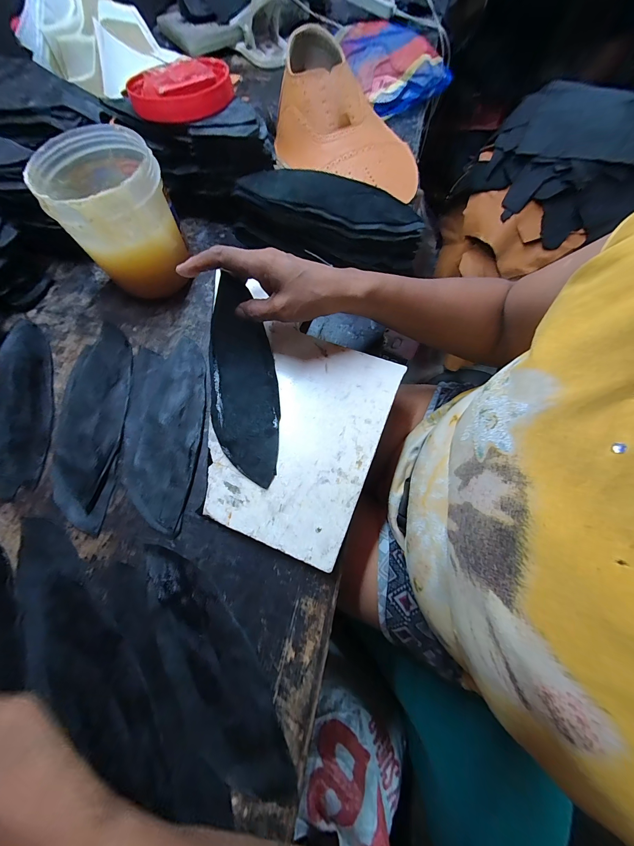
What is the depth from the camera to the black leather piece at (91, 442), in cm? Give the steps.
Opposite edges: (108, 324), (74, 526)
Actual span parallel to the image plane ≈ 22.9 cm
Span in the image = √((108 − 74)² + (526 − 324)²) = 205 px
Focal length ≈ 290 px
Depth = focal length × actual span ÷ span in the image = 290 × 22.9 ÷ 205 = 32.4 cm
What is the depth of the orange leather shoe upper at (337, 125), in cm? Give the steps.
Opposite edges: (293, 31), (410, 203)
Actual span parallel to the image plane ≈ 31.5 cm
Span in the image = √((410 − 293)² + (203 − 31)²) = 208 px
Depth = focal length × actual span ÷ span in the image = 290 × 31.5 ÷ 208 = 43.9 cm
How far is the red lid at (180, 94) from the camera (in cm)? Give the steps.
Opposite edges: (131, 105), (231, 80)
Actual span parallel to the image plane ≈ 12.1 cm
Span in the image = √((231 − 131)² + (105 − 80)²) = 103 px
Depth = focal length × actual span ÷ span in the image = 290 × 12.1 ÷ 103 = 34.1 cm
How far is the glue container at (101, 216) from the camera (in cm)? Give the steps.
Opposite edges: (45, 142), (186, 283)
Actual span parallel to the image plane ≈ 23.6 cm
Span in the image = √((186 − 45)² + (283 − 142)²) = 199 px
Depth = focal length × actual span ÷ span in the image = 290 × 23.6 ÷ 199 = 34.4 cm
